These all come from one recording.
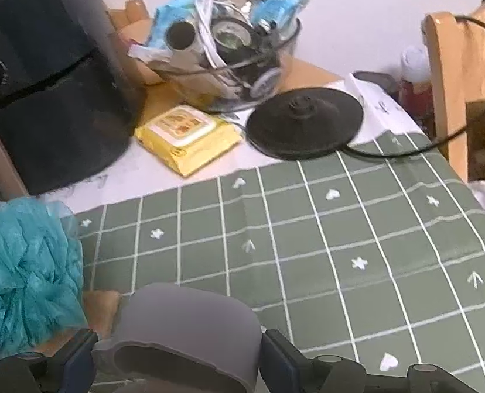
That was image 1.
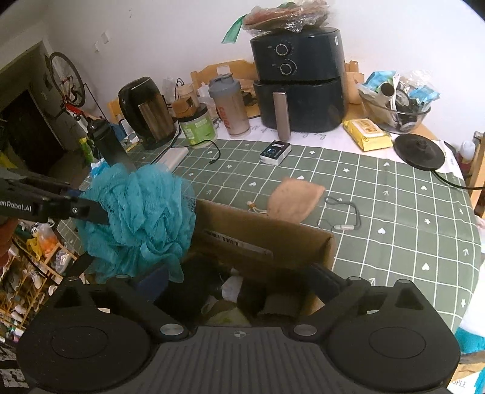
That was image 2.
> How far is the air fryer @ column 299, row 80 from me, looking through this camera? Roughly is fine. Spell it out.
Fifty-one centimetres.
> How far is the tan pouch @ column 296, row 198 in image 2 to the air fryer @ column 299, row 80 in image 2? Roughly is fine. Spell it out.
Thirty-three centimetres.
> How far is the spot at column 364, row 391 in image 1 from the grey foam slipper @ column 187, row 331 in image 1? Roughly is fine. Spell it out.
Five centimetres.
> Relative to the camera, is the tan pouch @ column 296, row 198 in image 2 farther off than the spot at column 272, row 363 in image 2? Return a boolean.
True
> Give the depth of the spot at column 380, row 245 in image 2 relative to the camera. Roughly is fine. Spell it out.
Thirty-four centimetres.
